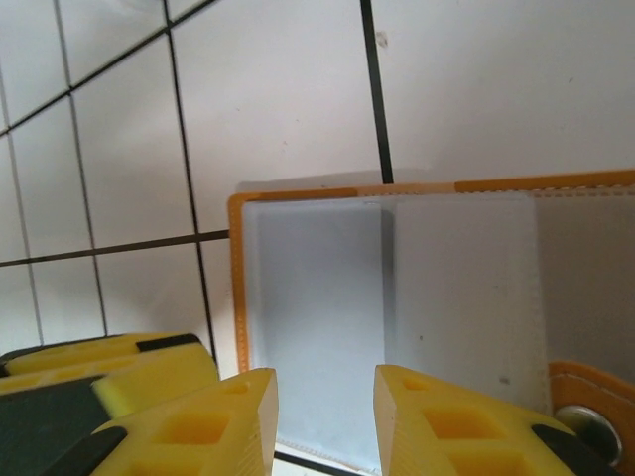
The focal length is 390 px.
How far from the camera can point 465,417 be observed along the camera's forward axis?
0.070m

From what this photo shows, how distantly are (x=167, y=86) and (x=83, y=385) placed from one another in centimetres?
14.4

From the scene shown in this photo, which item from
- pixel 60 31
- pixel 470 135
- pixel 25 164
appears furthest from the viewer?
pixel 25 164

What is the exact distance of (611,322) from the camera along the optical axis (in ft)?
0.318

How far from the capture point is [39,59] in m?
0.256

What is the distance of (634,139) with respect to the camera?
0.094m

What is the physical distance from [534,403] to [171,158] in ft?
0.584

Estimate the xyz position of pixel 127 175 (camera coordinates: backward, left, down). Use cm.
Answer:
(-21.4, 10.4, -3.7)

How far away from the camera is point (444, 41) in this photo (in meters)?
0.116

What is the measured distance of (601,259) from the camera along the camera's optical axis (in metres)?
0.098

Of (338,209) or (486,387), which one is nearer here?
(486,387)

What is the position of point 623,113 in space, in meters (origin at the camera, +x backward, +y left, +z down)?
(-0.095, -0.075, -0.031)

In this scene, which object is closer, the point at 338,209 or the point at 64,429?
the point at 64,429

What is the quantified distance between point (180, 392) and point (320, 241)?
6.9cm

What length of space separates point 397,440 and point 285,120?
4.69 inches

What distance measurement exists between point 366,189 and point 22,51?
0.281 meters

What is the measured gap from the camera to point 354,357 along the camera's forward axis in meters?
0.143

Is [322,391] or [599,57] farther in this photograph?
[322,391]

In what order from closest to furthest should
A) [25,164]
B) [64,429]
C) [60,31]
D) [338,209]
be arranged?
[64,429] < [338,209] < [60,31] < [25,164]

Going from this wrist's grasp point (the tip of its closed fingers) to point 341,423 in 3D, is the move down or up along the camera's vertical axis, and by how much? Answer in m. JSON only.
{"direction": "down", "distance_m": 0.036}

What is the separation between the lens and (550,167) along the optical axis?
0.342 ft

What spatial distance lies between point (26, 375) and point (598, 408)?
0.155m

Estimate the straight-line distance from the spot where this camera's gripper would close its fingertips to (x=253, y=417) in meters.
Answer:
0.029

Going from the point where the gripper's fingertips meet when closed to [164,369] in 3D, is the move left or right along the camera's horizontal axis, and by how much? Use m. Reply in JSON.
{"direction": "left", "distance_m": 0.047}

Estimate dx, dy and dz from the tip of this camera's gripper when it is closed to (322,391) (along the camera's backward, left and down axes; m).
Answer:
(-0.061, 0.000, 0.024)

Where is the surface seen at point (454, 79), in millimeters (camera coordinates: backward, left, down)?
(-115, -41, -48)

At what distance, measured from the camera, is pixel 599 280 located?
0.098 meters
